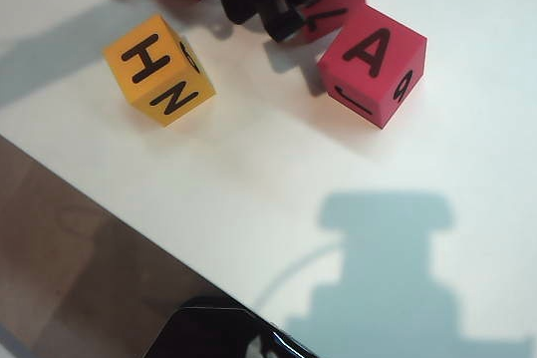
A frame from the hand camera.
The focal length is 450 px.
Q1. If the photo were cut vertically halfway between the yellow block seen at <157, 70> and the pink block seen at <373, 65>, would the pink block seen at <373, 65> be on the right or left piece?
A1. right

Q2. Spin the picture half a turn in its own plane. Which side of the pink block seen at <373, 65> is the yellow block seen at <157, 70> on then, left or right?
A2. right

